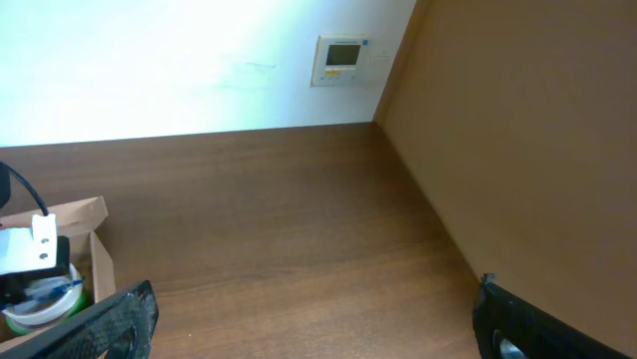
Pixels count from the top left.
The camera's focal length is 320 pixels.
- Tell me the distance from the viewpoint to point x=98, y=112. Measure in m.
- The camera is 0.708 meters from point x=98, y=112.
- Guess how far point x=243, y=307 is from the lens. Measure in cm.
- The depth is 55.5 centimeters.
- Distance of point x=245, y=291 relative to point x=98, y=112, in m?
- Estimated: 0.514 meters.
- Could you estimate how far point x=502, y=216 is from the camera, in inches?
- I'd say 23.9 inches.
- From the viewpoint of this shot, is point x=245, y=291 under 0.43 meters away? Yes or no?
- No.
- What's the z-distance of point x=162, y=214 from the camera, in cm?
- Around 65.1 centimeters.
